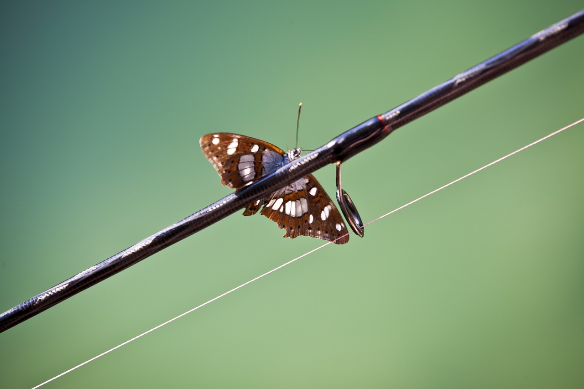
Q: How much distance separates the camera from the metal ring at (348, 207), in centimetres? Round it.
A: Somewhere near 13 centimetres.
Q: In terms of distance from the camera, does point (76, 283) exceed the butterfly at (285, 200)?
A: no
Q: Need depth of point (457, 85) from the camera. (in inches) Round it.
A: Looks like 4 inches.
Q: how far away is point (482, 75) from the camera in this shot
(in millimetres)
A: Roughly 113 millimetres from the viewpoint.
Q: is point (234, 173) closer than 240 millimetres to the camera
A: yes
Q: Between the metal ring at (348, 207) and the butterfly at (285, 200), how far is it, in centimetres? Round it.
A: Estimated: 3 centimetres.
